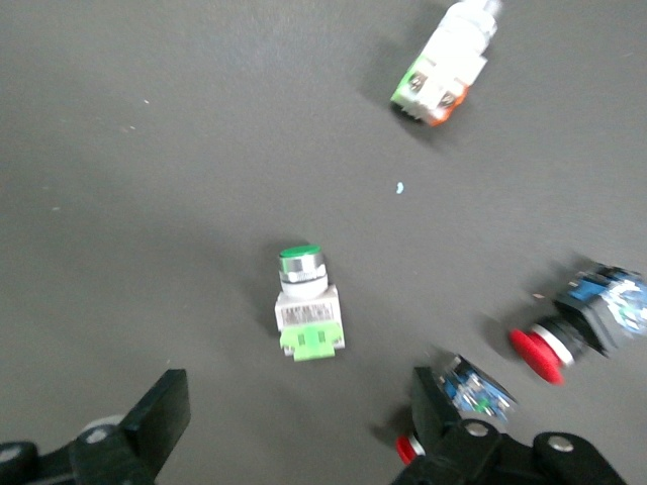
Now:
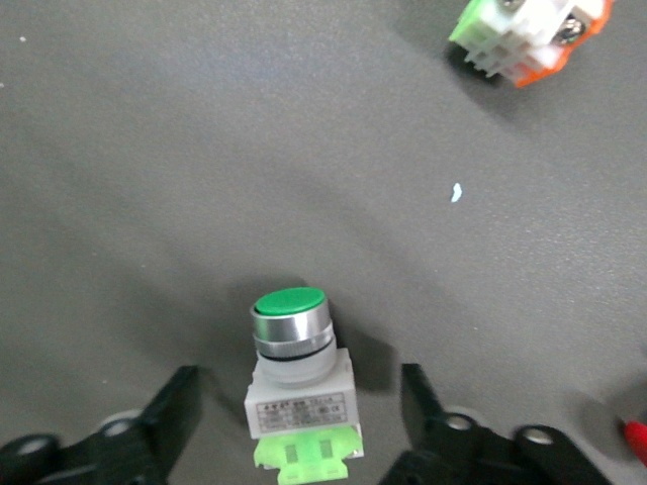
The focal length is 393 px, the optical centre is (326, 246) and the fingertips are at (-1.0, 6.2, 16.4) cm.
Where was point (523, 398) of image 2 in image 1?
[448, 319]
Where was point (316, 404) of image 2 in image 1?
[316, 309]
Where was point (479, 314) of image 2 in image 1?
[416, 263]
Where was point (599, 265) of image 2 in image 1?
[490, 231]
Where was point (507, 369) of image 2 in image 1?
[437, 300]
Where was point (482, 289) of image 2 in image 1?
[418, 247]
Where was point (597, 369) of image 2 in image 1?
[494, 299]
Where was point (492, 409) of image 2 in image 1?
[428, 326]
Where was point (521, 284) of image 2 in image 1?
[442, 244]
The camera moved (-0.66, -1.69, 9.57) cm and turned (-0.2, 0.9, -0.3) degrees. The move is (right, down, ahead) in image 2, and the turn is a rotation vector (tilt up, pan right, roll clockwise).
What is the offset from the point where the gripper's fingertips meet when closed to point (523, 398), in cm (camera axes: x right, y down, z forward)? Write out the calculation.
In image 1: (448, 319)
Lens distortion: small
Without the rotation = (448, 319) rotated by (0.2, -0.9, 0.3) degrees = (441, 318)
Parallax in x = 441 - 523 = -82 px
Pixels from centre = 441 - 326 = 115 px
Depth = (focal length × move right - pixels from centre × move ahead) / parallax = (393 × (-0.66) - 115 × 9.57) / (-82) = (-259.38 - 1100.55) / (-82) = -1359.93 / (-82) = 16.6 cm
Right of the camera = (x - centre x) × depth / focal length = (523 - 326) × 16.6 / 393 = 8.3 cm
Down from the camera = (y - centre y) × depth / focal length = (398 - 246) × 16.6 / 393 = 6.4 cm
Offset = (right, down, depth) - fingertips = (8.3, 6.4, 16.6) - (-1.0, 6.2, 16.4) = (9.3, 0.2, 0.2) cm
Between the fingers? no
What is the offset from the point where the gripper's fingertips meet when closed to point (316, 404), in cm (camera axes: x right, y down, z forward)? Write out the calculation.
In image 1: (316, 309)
Lens distortion: small
Without the rotation = (316, 309) rotated by (0.2, -0.9, 0.3) degrees = (310, 308)
Parallax in y = 308 - 404 = -96 px
Pixels from centre = 308 - 246 = 62 px
Depth = (focal length × move down - pixels from centre × move ahead) / parallax = (393 × (-1.69) - 62 × 9.57) / (-96) = (-664.17 - 593.34) / (-96) = -1257.51 / (-96) = 13.1 cm
Right of the camera = (x - centre x) × depth / focal length = (316 - 326) × 13.1 / 393 = -0.3 cm
Down from the camera = (y - centre y) × depth / focal length = (404 - 246) × 13.1 / 393 = 5.3 cm
Offset = (right, down, depth) - fingertips = (-0.3, 5.3, 13.1) - (-1.0, 6.2, 16.4) = (0.7, -0.9, -3.3) cm
Between the fingers? maybe
